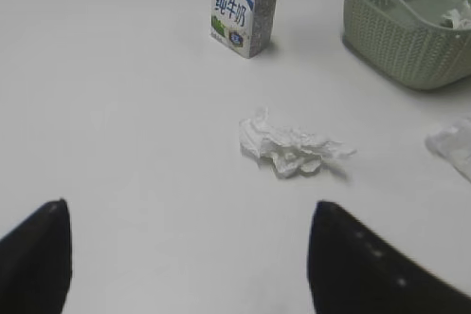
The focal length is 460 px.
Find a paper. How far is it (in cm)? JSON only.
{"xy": [297, 152], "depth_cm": 39.3}
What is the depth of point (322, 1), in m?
0.59
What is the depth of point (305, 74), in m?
0.49
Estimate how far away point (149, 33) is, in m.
0.56
